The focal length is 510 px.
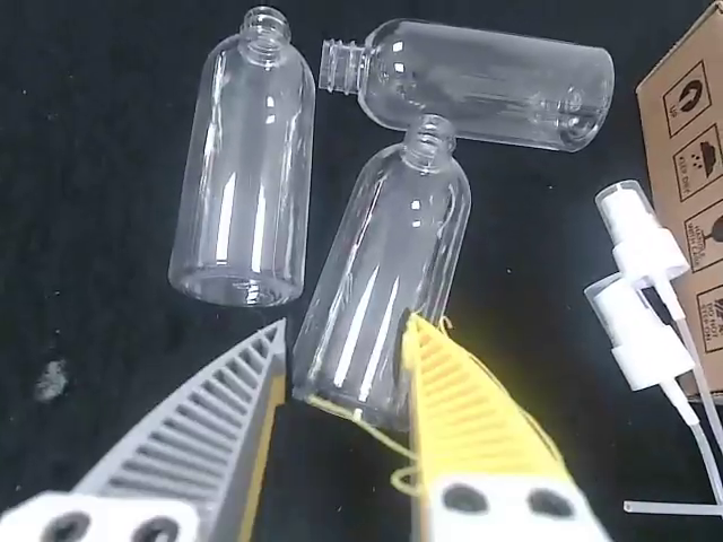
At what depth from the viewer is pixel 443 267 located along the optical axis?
0.174 m

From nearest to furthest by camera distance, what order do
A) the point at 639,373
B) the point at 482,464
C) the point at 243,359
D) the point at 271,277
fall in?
the point at 482,464 → the point at 243,359 → the point at 271,277 → the point at 639,373

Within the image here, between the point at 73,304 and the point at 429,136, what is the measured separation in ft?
0.450

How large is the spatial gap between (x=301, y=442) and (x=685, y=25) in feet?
0.979

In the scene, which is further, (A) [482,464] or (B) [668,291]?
(B) [668,291]

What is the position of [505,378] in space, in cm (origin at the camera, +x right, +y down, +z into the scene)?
(5.8, 4.2, 18.8)

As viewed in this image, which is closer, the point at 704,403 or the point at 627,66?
the point at 704,403

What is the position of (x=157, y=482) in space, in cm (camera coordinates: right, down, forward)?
(-3.0, 3.4, 8.0)

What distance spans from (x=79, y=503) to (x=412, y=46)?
0.185 metres

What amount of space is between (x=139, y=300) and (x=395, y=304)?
0.089 metres

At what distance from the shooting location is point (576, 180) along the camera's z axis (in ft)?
0.744

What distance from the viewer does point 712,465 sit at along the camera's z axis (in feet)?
0.577

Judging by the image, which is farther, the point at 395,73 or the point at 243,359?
the point at 395,73

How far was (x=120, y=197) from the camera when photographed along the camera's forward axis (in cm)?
19.1

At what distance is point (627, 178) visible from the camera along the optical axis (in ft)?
0.758

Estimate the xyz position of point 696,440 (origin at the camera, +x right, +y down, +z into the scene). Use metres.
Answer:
(0.129, 0.065, 0.189)

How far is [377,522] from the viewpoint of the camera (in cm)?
16.5

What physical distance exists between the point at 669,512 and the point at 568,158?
14.4cm

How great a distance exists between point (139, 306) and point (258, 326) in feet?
0.134

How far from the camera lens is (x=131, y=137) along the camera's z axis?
202 mm

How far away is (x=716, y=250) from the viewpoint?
191mm

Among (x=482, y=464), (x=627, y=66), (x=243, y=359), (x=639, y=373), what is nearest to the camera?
(x=482, y=464)

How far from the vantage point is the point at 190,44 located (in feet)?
0.736
